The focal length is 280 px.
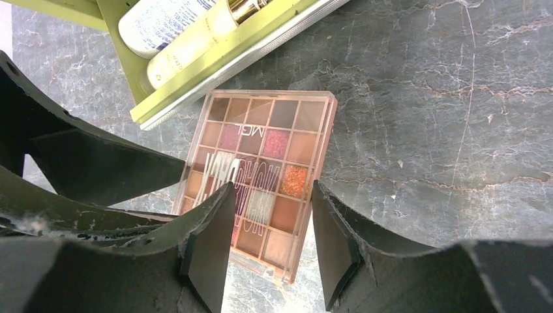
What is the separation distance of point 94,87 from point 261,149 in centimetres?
34.3

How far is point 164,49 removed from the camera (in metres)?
0.239

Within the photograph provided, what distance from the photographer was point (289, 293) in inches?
9.95

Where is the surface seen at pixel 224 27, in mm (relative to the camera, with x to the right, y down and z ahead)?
(-36, -93, 199)

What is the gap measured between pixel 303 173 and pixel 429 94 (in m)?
0.104

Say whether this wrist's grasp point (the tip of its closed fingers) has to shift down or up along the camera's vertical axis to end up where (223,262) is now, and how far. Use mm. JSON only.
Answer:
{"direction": "down", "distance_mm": 27}

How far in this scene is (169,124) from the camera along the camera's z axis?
1.044 ft

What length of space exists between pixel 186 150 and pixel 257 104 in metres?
0.152

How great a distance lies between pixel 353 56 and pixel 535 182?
0.447 feet

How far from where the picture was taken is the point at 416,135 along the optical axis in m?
0.190

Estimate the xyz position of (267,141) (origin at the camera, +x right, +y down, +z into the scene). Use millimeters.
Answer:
(-5, -10, 172)

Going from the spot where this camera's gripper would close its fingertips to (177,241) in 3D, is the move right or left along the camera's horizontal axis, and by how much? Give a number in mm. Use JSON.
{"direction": "left", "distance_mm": 24}

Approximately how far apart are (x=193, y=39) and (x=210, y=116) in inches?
2.49

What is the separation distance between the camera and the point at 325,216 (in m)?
0.108

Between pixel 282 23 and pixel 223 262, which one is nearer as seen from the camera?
pixel 223 262

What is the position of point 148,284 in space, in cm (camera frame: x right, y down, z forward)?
(-2.4, 2.4, 5.3)

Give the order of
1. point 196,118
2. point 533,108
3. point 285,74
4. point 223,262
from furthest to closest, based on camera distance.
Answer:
1. point 196,118
2. point 285,74
3. point 533,108
4. point 223,262

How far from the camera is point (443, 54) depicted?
17.9 cm

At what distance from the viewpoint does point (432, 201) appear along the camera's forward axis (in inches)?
7.42

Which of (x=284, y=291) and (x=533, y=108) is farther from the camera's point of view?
(x=284, y=291)

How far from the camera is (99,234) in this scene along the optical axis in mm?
102

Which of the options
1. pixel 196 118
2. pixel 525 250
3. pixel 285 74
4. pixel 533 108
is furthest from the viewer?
pixel 196 118

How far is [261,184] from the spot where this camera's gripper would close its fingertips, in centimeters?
1.9

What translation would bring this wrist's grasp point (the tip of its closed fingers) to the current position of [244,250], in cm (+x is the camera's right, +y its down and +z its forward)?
(-1.6, 3.7, 1.5)

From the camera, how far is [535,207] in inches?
6.37

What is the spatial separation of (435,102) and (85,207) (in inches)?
7.88

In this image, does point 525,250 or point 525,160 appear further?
point 525,160
